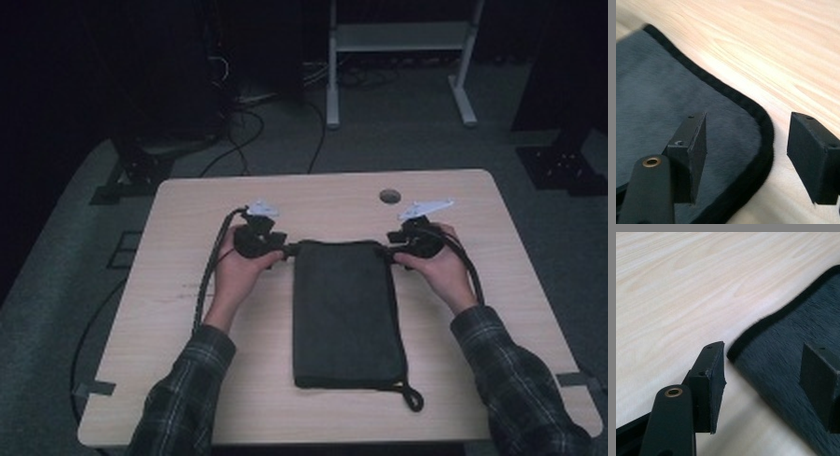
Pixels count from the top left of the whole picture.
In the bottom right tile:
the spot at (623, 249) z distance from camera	23.1 centimetres
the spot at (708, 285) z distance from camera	20.7 centimetres
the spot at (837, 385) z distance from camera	6.9 centimetres
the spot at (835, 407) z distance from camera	7.1 centimetres
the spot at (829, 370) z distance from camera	7.4 centimetres
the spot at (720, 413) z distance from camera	14.1 centimetres
